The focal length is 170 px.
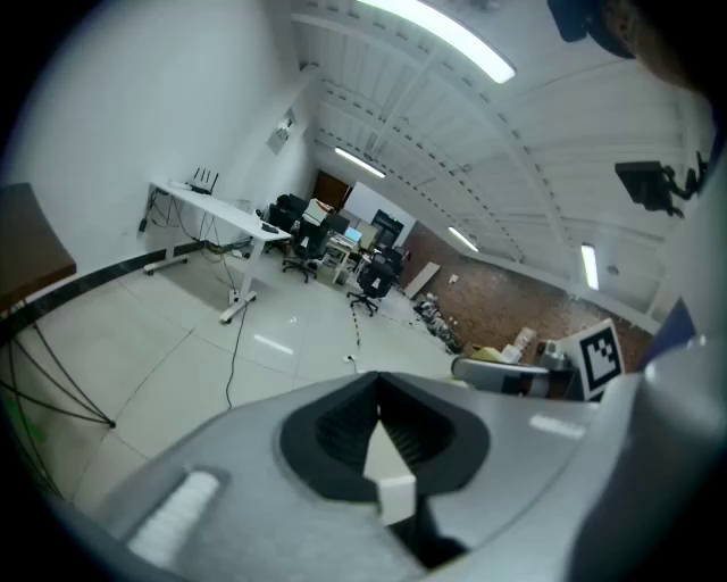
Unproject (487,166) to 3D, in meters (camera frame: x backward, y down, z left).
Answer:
(-1.854, -1.751, -1.666)

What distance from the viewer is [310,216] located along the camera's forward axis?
223.9 cm

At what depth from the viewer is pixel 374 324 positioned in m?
2.615

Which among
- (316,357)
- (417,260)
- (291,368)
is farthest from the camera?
(417,260)

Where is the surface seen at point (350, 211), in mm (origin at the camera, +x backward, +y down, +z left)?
(-5677, -2695, 723)

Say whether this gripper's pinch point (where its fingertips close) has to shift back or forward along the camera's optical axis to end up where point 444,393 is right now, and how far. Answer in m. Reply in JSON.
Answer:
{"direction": "back", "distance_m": 0.038}

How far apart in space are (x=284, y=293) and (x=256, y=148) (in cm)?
183.3

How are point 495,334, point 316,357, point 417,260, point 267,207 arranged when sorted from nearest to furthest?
1. point 316,357
2. point 267,207
3. point 495,334
4. point 417,260

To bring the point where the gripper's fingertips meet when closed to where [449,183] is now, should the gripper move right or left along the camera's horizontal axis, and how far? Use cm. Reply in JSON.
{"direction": "right", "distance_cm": 138.2}

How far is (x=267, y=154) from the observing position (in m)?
1.702

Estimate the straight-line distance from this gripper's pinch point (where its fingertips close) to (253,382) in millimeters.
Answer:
1142

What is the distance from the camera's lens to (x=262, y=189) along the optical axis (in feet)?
7.081

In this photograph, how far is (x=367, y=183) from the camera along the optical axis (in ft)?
13.888

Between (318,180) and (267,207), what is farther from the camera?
(318,180)

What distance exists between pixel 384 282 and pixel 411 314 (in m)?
2.138

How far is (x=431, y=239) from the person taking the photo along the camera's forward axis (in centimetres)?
621.3

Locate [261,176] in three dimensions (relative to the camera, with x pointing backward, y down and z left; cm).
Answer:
(-192.4, -158.5, 154.2)

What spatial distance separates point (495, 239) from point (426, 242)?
2.765 m

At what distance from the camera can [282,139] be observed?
1.769 m

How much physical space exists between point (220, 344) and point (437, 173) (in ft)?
11.787

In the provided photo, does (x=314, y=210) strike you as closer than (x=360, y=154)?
Yes

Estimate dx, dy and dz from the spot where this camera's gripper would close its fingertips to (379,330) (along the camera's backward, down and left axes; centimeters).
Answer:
(-243.3, 57.3, -12.7)

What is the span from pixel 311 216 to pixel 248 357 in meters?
1.958

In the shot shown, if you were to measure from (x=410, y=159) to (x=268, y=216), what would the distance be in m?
2.941

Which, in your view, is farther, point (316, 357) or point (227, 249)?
point (227, 249)

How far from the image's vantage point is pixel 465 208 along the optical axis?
344.0 cm

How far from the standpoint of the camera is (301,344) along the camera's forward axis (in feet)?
4.553
